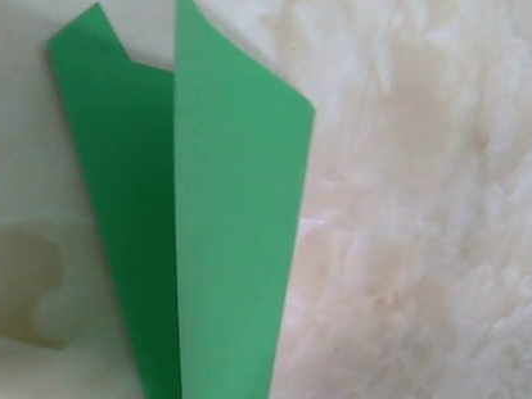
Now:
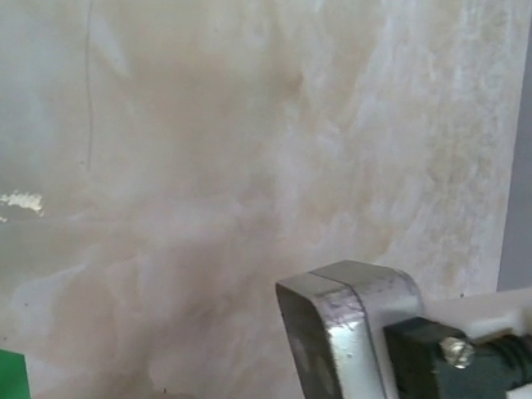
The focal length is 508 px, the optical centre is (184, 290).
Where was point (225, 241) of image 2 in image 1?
[406, 248]
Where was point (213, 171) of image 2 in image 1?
[415, 188]
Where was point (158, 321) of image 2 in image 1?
[350, 290]
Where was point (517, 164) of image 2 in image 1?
out of view
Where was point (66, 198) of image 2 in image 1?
[330, 167]
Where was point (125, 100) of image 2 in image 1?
[381, 112]
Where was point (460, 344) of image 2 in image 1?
moved
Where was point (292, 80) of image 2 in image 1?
[481, 139]
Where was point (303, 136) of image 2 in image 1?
[477, 187]
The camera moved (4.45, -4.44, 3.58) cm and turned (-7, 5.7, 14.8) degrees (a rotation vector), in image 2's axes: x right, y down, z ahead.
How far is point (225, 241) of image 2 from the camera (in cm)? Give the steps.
Same point in image 1: (406, 248)
Lens distortion: small
Without the rotation = (406, 248) rotated by (7, -5.7, -14.8) degrees = (328, 139)
Shift in x = 328 − 225 = 103 px
Pixels from centre = 328 − 184 = 144 px
Depth = (focal length × move right − pixels from centre × move ahead) / shift = (508 × 4.45 − 144 × 3.58) / 103 = (2260.6 − 515.52) / 103 = 1745.08 / 103 = 16.9 cm
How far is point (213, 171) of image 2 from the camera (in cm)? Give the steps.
Same point in image 1: (415, 188)
Lens distortion: small
Without the rotation = (415, 188) rotated by (7, -5.7, -14.8) degrees = (323, 77)
Shift in x = 323 − 213 = 110 px
Pixels from centre = 323 − 184 = 139 px
Depth = (focal length × move right − pixels from centre × move ahead) / shift = (508 × 4.45 − 139 × 3.58) / 110 = (2260.6 − 497.62) / 110 = 1762.98 / 110 = 16.0 cm
